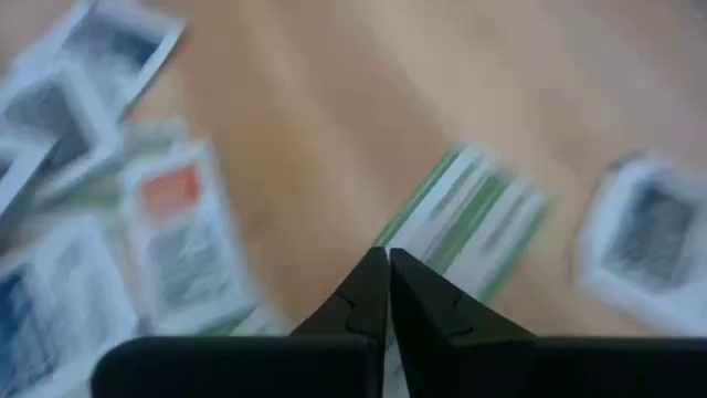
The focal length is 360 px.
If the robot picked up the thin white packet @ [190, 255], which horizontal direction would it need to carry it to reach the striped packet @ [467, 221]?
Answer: Right.
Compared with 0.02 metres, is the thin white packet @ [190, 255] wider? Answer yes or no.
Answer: Yes.
